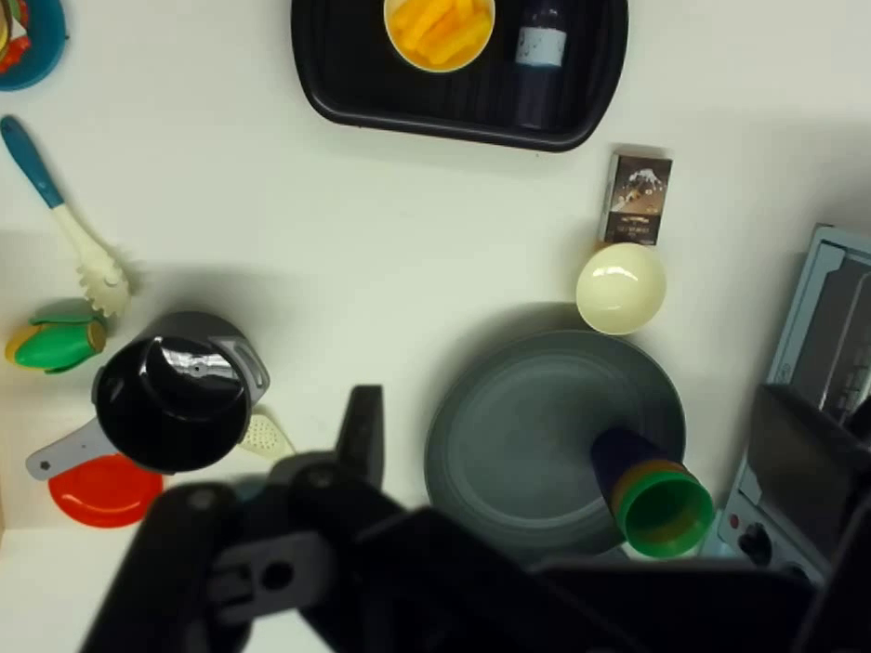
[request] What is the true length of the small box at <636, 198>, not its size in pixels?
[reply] 8.3 cm
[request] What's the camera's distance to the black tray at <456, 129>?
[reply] 53.8 cm
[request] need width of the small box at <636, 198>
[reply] 5.1 cm
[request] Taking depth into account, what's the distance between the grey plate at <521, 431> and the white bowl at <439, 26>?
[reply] 36.7 cm
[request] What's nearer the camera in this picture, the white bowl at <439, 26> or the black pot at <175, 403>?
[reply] the white bowl
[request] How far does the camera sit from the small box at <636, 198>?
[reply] 58.7 cm
